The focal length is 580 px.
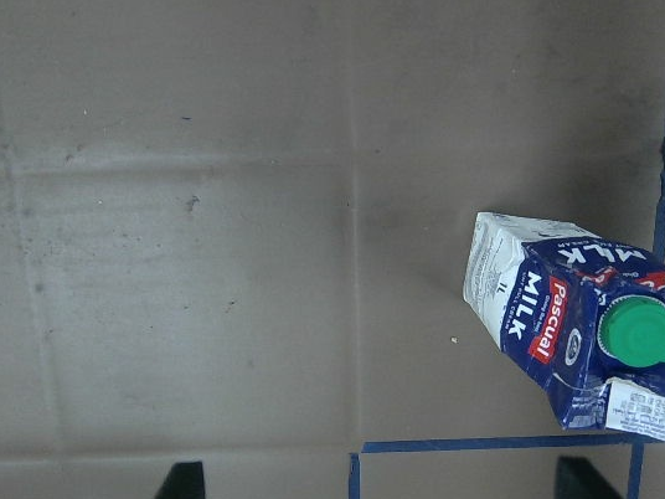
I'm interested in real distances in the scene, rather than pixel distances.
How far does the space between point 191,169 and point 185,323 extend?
0.397ft

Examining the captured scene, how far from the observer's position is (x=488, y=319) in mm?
374

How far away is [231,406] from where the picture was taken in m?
0.469

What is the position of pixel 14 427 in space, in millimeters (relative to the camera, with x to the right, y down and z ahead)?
(-263, 147, 473)

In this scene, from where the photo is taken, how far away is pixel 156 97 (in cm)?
42.2

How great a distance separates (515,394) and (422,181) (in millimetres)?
191

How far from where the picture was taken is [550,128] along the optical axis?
0.428 m

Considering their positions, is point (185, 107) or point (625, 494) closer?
point (185, 107)

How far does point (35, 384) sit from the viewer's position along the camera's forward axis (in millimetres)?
465

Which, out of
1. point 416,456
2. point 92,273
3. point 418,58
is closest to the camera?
point 418,58

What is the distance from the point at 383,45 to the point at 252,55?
3.71 inches

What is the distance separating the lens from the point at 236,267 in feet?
1.467

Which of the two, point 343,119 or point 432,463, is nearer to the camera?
point 343,119

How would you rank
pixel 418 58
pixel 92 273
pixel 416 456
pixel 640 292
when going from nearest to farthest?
pixel 640 292 → pixel 418 58 → pixel 92 273 → pixel 416 456

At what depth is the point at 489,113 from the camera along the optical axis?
42.6cm

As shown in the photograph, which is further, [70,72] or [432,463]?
[432,463]

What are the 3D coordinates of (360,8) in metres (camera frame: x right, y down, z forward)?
(0.020, -0.170, 0.411)

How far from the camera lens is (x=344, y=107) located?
16.71 inches

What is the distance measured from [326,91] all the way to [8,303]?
298mm

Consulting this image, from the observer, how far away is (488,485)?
484mm

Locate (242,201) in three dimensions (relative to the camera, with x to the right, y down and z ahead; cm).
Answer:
(-6.8, -3.6, 43.7)

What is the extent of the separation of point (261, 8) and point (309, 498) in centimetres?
39.0

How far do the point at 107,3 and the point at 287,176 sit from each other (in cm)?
17.4
